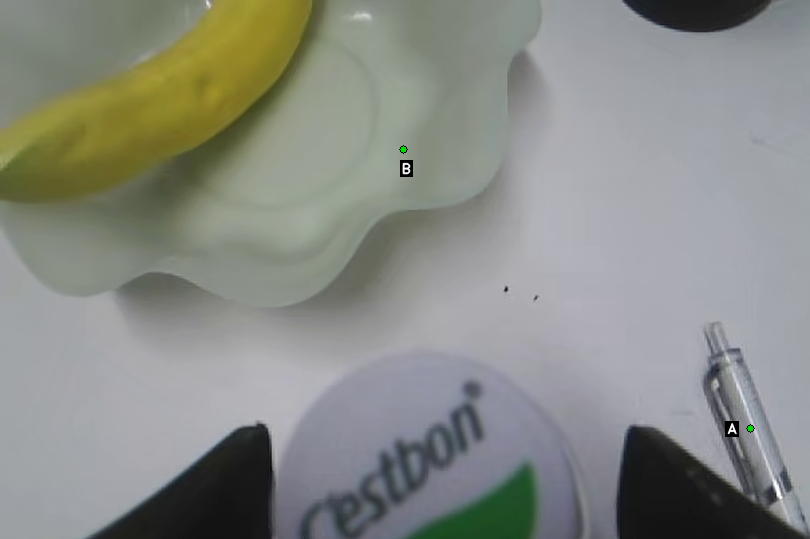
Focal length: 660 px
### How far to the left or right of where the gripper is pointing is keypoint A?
Right 0.111 metres.

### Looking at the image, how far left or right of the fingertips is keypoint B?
Left 0.014 metres.

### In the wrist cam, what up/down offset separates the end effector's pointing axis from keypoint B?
Up 0.034 metres.

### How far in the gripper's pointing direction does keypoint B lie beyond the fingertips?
0.180 metres.

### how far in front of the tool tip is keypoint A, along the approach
0.105 metres.

